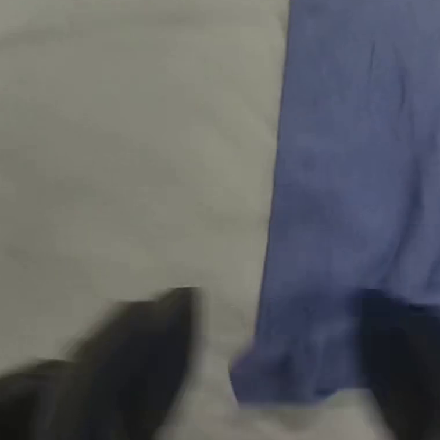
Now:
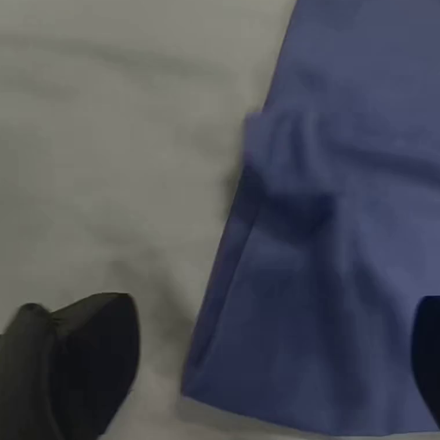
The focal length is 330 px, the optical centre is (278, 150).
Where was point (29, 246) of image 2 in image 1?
[166, 125]
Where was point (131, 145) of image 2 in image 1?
[220, 63]
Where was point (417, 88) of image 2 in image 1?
[387, 10]
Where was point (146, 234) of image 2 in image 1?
[242, 101]
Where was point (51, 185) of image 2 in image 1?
[174, 92]
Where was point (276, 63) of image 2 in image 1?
[294, 12]
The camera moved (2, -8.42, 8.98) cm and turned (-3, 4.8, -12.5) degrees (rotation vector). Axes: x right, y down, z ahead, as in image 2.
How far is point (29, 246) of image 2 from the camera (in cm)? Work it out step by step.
Match in image 1: (166, 125)
Lens distortion: too large to triangulate
Depth by eye ≈ 10.8 cm
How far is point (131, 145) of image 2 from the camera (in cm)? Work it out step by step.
Match in image 1: (220, 63)
Lens distortion: too large to triangulate
Depth by eye ≈ 13.9 cm
